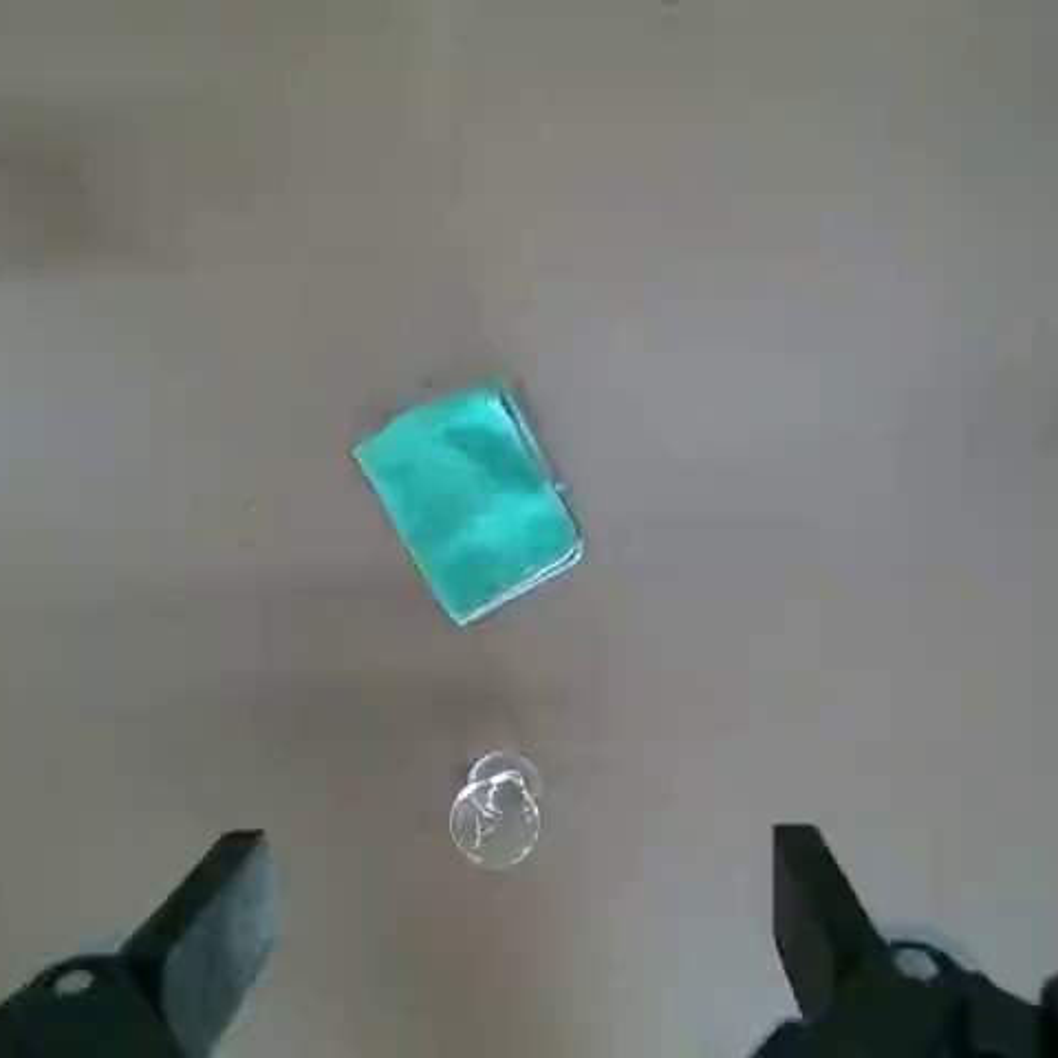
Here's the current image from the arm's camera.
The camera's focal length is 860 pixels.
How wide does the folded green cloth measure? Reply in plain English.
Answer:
In reality, the folded green cloth is 11.6 cm wide.
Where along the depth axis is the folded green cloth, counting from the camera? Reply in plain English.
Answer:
Relative to the camera, the folded green cloth sits at a depth of 59.9 cm.
